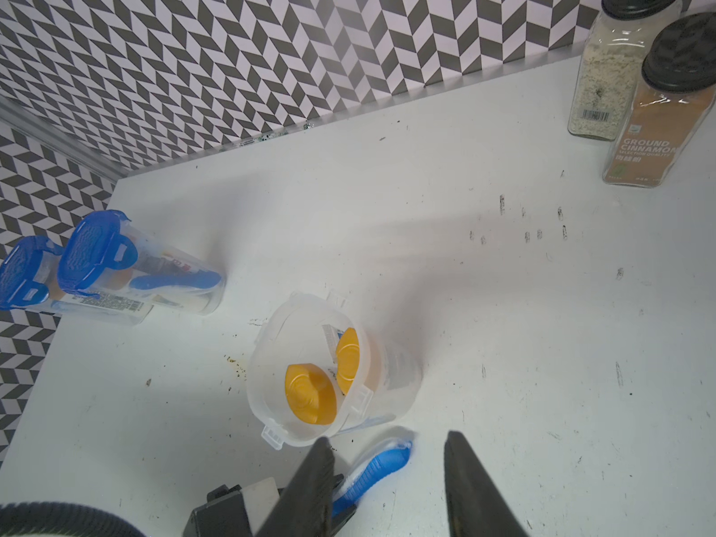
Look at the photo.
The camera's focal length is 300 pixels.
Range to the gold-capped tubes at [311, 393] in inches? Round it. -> 7
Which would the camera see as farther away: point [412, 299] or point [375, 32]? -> point [375, 32]
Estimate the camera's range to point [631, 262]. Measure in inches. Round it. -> 9
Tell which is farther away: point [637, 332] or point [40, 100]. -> point [40, 100]
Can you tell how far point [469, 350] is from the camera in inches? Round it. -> 10
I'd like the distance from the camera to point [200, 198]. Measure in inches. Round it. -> 21
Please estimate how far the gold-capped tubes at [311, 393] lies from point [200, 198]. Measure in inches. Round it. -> 18
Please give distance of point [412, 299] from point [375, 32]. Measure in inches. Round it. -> 12
